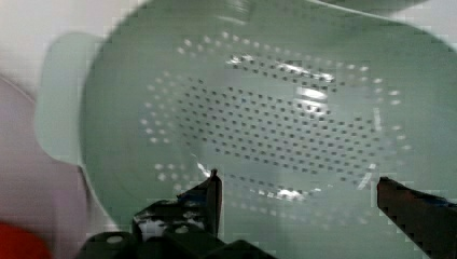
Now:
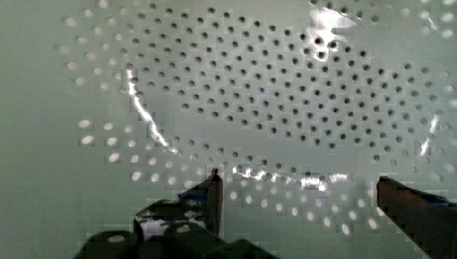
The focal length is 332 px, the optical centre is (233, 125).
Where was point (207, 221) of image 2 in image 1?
on the gripper
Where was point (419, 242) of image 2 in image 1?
on the gripper
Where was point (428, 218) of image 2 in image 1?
on the gripper
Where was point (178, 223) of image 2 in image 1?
on the gripper
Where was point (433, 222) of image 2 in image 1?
on the gripper
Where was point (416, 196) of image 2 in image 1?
on the gripper
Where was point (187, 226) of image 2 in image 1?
on the gripper
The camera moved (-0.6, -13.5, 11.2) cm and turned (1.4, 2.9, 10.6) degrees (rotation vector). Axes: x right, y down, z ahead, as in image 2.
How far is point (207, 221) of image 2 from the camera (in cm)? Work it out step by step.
In image 1: it moves with the camera, so can't triangulate
Depth by eye ≈ 11.3 cm
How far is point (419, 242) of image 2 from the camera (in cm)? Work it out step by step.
In image 1: it moves with the camera, so can't triangulate
Depth by eye ≈ 13.4 cm
